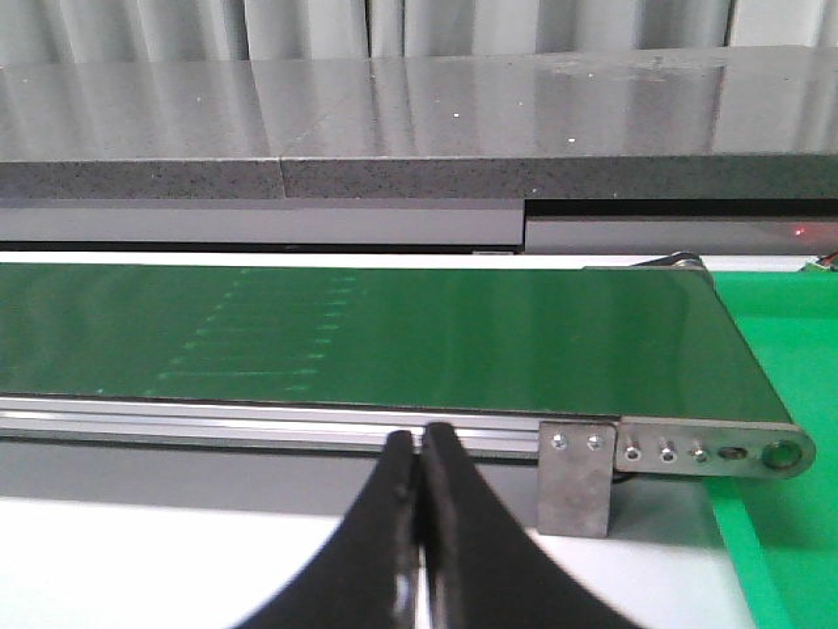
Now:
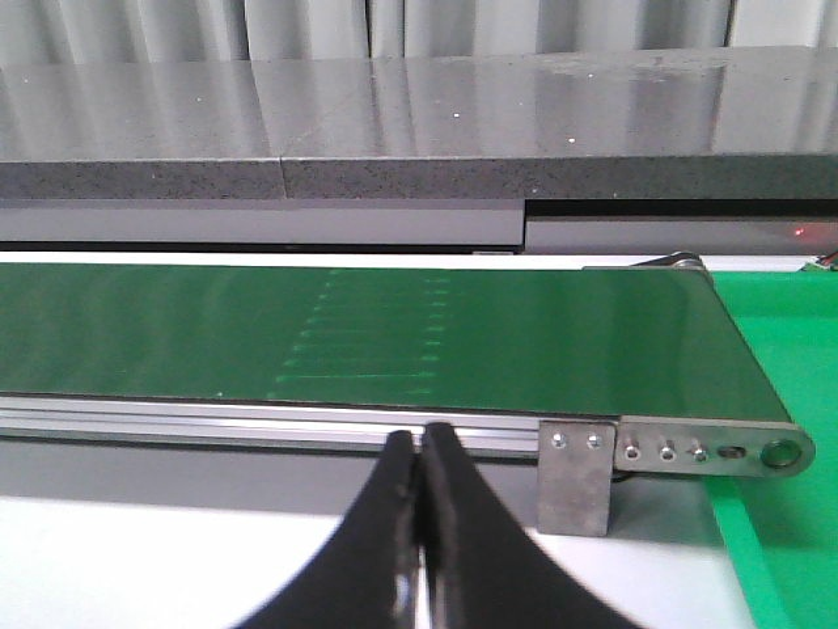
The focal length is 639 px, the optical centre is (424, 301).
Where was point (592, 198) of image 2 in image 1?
[592, 198]
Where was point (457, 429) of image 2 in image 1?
[457, 429]
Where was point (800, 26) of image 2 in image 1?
[800, 26]
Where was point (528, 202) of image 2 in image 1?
[528, 202]
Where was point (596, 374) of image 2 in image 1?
[596, 374]
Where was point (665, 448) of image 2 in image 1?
[666, 449]
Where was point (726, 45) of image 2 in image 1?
[725, 45]
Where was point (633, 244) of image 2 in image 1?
[633, 244]
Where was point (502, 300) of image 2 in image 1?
[502, 300]
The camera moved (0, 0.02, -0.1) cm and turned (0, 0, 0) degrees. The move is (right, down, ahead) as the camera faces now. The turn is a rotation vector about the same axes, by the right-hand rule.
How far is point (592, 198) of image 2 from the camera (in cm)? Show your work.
Same point in image 1: (592, 198)
Lens distortion: small
Corrected for the turn = (592, 198) rotated by (0, 0, 0) degrees = (592, 198)
Disparity in x = 592 - 592 = 0 px, too small to triangulate
Depth ≈ 53.0 cm
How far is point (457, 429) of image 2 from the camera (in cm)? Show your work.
Same point in image 1: (457, 429)
Lens distortion: small
Corrected for the turn = (457, 429) rotated by (0, 0, 0) degrees = (457, 429)
Disparity in x = 457 - 457 = 0 px, too small to triangulate
Depth ≈ 29.4 cm
